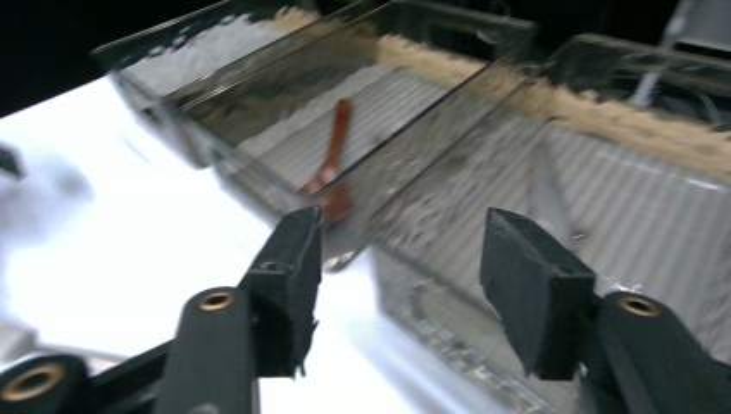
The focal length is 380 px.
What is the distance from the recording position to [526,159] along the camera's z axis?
31.2 cm

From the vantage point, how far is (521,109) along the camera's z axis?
10.98 inches

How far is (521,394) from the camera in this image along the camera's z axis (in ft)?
0.569

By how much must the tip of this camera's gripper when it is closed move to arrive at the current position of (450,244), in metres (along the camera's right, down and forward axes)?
(0.051, 0.019, 0.148)

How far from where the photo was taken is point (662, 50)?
0.884 ft

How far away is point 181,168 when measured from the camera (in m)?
0.352

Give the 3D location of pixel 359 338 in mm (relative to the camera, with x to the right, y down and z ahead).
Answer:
(-3, 78, 222)

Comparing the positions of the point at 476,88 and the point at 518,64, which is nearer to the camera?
the point at 476,88

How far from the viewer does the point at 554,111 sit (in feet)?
1.104

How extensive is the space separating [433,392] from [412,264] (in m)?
0.079

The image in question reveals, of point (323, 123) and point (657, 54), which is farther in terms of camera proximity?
point (323, 123)

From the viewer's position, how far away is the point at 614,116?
310 millimetres

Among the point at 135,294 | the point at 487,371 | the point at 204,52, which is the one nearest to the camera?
the point at 487,371

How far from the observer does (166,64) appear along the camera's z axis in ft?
1.389

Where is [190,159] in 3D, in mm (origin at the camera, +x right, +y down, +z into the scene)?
(-161, -44, 346)

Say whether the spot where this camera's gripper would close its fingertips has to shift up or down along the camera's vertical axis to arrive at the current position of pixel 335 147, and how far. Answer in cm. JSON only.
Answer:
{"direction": "up", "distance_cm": 5.9}

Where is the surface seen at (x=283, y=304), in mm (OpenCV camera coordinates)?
(-15, 18, 71)

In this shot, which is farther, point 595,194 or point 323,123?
point 323,123

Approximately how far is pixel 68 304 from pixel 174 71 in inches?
11.22

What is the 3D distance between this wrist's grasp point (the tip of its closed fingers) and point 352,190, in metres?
0.113

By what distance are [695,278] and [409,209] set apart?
0.598ft

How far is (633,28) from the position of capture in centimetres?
142.0

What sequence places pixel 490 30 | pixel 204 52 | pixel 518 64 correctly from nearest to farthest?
1. pixel 518 64
2. pixel 490 30
3. pixel 204 52

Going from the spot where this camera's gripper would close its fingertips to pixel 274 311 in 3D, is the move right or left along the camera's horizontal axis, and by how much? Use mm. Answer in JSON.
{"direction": "left", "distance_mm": 26}

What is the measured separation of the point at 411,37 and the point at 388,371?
1.124ft

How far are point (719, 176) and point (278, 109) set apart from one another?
359mm

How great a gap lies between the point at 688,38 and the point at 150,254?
1.661 meters
